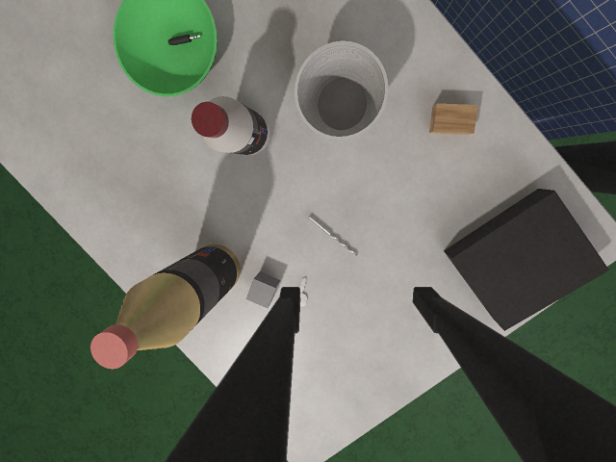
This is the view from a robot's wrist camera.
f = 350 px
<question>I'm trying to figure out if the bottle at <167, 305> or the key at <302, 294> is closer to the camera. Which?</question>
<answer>The bottle is closer.</answer>
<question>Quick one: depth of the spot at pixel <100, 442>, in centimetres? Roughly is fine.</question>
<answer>Roughly 164 cm from the viewpoint.</answer>
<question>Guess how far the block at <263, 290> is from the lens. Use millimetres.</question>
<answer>That's 439 mm.</answer>
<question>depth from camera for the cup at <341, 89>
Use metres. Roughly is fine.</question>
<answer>0.41 m or so.</answer>
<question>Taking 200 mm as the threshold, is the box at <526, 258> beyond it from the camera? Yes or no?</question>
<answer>yes</answer>
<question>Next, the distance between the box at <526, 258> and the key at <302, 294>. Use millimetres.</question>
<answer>I'd say 268 mm.</answer>
